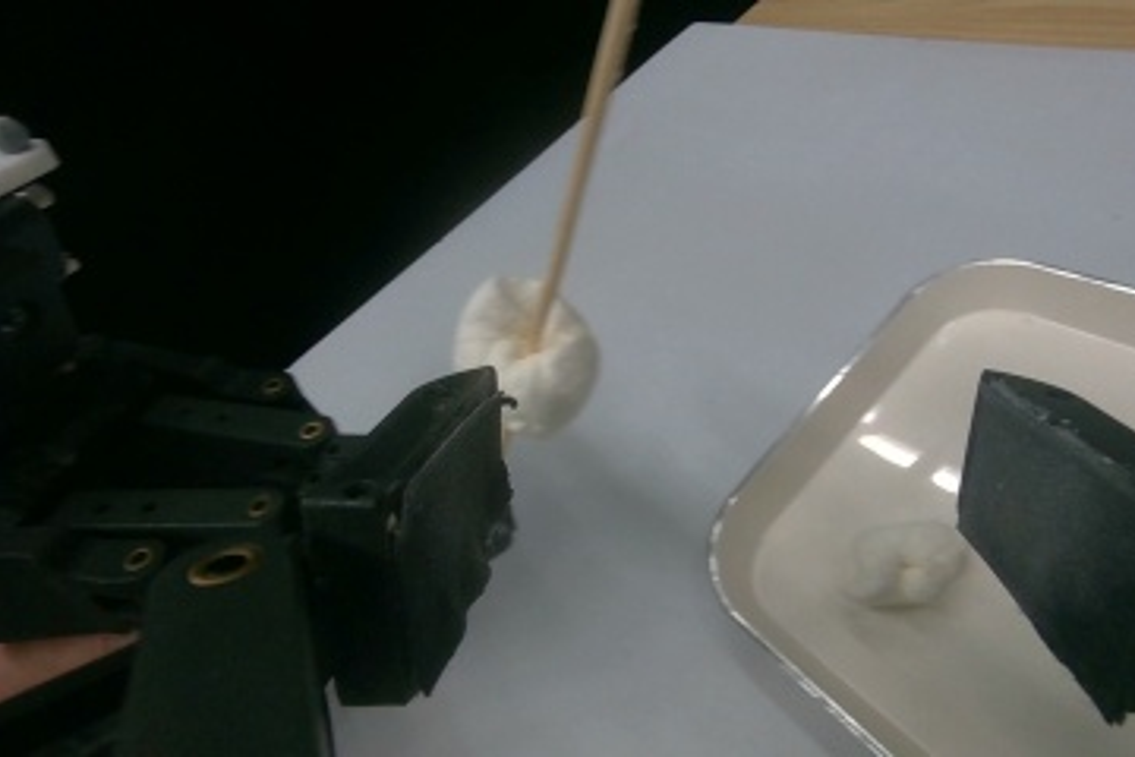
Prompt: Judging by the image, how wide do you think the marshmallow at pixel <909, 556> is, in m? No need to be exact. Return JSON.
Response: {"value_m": 0.02}

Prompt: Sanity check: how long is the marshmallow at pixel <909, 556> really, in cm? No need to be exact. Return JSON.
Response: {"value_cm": 3}

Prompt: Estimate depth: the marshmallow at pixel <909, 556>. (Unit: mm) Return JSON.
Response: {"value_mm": 195}

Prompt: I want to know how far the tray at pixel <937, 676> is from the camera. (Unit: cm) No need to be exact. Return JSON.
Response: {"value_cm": 18}

